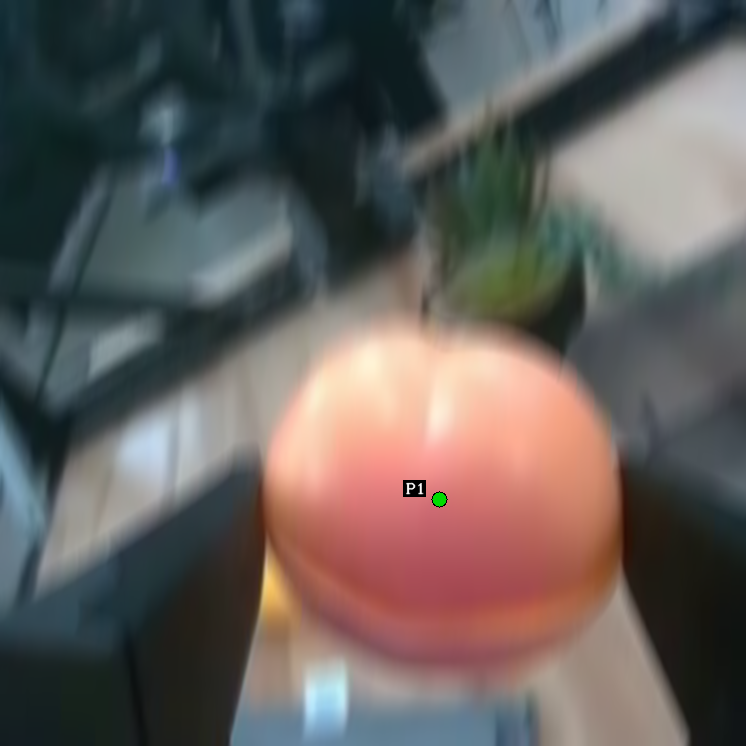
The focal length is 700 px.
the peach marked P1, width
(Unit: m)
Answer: 0.048 metres
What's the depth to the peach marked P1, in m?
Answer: 0.085 metres
